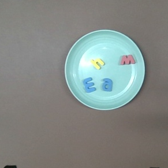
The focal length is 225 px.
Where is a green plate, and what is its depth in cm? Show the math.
Location: (110, 100)
Edges: (64, 69), (145, 69)
Apparent size = 145 − 64 = 81 px
True size ≈ 20.1 cm
Distance from the camera = focal length × true size ÷ apparent size = 225 × 20.1 ÷ 81 = 55.8 cm
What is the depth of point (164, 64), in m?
0.570
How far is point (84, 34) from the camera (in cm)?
57.7
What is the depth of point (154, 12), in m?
0.557
